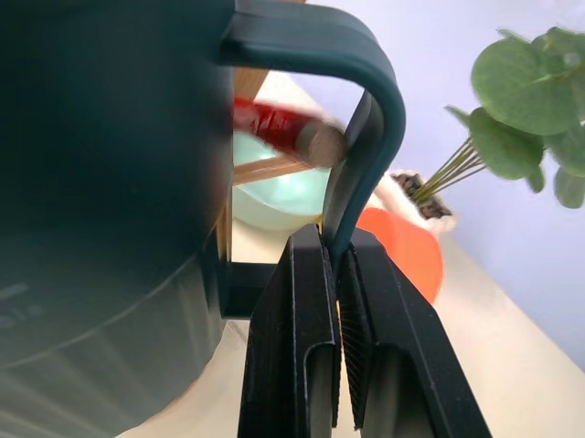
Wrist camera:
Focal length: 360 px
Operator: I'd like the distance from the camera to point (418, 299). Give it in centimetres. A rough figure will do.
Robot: 7 cm, roughly.
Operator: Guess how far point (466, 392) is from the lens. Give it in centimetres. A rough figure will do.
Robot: 5 cm or so.
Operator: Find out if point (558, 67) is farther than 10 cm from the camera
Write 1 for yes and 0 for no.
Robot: 1
